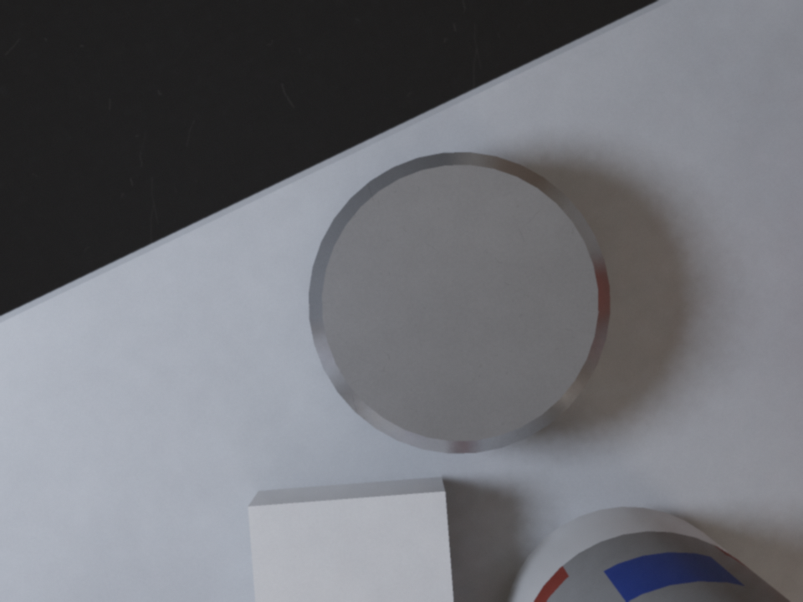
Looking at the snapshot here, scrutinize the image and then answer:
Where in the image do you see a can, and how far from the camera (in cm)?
(459, 303), 35.8 cm

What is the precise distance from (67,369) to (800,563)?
0.232 m

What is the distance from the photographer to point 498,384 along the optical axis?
0.359m

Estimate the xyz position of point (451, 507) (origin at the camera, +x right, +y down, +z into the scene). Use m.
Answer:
(0.015, 0.063, 0.394)

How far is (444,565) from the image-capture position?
0.366 metres

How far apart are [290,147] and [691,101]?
946 millimetres

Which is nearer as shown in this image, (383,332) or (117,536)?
(383,332)

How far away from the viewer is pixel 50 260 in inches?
51.69

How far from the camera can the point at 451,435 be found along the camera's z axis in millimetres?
359

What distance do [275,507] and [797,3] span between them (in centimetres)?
21.8

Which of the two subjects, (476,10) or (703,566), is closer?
(703,566)

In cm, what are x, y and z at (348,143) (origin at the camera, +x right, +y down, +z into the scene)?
(-5.4, -16.1, 131.3)

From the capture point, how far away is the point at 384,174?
0.361 meters

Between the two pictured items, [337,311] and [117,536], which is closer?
[337,311]

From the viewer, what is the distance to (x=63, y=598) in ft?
1.292

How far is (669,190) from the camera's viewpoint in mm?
393

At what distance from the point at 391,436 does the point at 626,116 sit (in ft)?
0.400

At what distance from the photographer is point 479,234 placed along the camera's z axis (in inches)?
14.10
